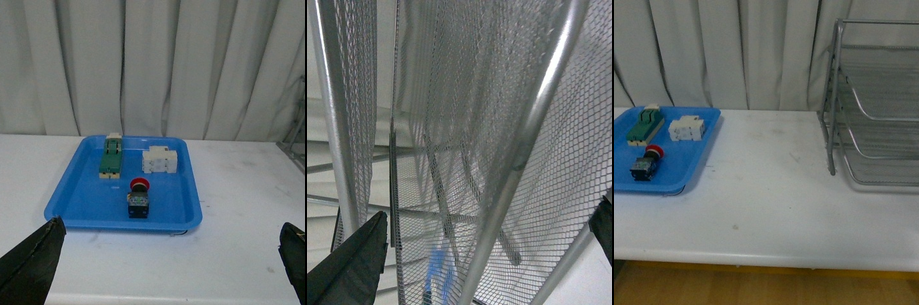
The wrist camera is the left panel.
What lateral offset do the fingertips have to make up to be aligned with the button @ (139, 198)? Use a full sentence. The TCP must translate sideways to align with the button @ (139, 198), by 1.6 cm to the left.
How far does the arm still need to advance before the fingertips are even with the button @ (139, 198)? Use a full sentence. Along where the gripper points, the separation between its tips and the button @ (139, 198) is 30.7 cm.
